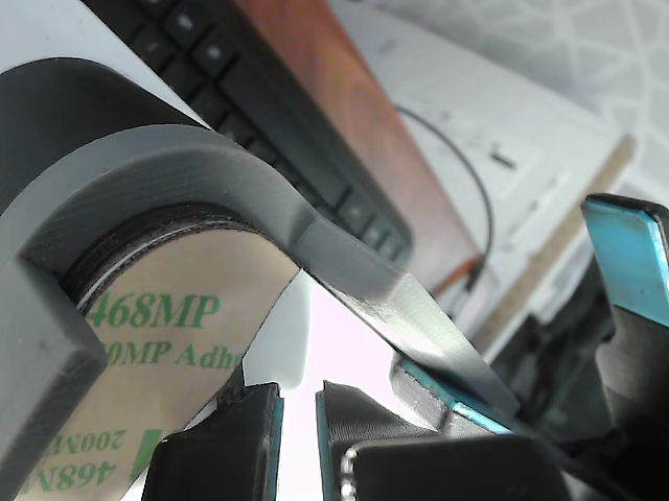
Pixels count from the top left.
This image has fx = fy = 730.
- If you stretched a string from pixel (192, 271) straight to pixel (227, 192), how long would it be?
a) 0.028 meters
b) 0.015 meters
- b)
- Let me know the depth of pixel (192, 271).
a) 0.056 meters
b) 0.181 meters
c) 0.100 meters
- c)
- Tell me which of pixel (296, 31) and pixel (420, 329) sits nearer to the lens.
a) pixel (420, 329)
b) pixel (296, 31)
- a)
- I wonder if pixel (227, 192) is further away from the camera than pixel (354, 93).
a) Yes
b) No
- b)
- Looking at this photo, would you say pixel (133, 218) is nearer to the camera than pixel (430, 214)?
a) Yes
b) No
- a)
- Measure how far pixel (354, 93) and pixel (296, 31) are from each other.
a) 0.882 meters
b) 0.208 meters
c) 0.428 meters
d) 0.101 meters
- d)
